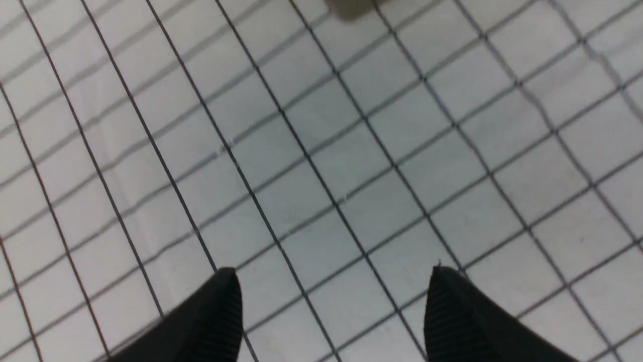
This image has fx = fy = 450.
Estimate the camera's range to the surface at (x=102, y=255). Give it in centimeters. Roughly 30.2 cm.
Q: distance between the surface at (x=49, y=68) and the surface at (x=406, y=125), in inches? roughly 10.0 in
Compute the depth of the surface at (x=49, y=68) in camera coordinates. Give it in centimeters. The camera is 32.6 cm from the surface at (x=49, y=68).
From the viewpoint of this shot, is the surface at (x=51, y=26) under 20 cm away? no
